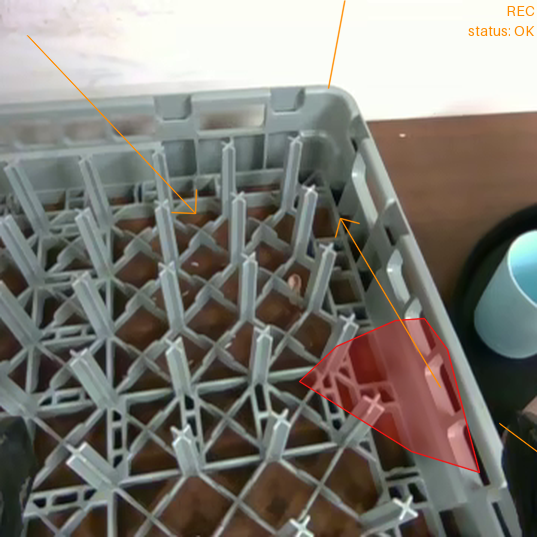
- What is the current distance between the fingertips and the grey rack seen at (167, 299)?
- Distance from the fingertips to the grey rack seen at (167, 299): 0.268 m.
